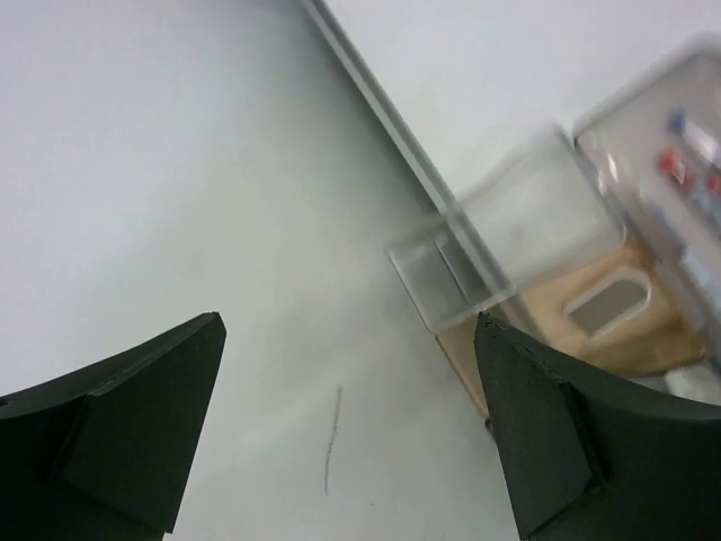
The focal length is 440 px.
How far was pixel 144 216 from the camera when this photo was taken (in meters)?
0.290

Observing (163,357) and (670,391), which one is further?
(670,391)

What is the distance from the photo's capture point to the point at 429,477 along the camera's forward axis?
13.51 inches

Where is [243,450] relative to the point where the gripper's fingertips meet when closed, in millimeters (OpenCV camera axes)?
(-66, 89, 114)

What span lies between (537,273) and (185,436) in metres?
0.303

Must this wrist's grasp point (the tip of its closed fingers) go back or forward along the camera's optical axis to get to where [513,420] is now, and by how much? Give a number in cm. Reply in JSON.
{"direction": "back", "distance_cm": 3.7}

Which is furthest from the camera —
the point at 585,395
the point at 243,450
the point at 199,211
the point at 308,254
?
the point at 308,254

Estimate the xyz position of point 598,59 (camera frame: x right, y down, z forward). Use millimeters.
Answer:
(156, -141, 291)

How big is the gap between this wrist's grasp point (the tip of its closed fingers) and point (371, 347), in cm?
22.1

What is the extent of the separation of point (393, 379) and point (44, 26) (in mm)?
364

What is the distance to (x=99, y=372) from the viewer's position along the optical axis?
9.6 cm

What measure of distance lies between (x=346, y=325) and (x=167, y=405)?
0.827ft

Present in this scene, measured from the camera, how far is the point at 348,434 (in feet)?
1.031

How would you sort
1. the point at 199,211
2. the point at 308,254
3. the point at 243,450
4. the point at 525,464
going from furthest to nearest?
the point at 308,254, the point at 199,211, the point at 243,450, the point at 525,464

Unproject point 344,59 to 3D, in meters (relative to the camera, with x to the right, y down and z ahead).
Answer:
(-0.020, -0.209, 0.435)

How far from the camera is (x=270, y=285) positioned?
1.081ft

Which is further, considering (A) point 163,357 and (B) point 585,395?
(A) point 163,357

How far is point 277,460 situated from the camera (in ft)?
0.897

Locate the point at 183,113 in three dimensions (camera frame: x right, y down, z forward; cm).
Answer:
(-14.5, -12.6, 35.0)

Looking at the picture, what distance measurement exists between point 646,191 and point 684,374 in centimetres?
12.6

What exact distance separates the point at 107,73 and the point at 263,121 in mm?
128

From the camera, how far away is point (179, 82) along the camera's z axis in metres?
0.363

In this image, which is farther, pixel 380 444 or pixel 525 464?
pixel 380 444

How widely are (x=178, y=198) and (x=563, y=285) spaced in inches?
11.69

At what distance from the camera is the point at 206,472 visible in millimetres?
244

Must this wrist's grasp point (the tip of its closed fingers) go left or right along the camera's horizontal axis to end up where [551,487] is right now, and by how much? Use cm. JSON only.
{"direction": "right", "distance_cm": 4.5}

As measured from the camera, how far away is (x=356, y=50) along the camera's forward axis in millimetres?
393
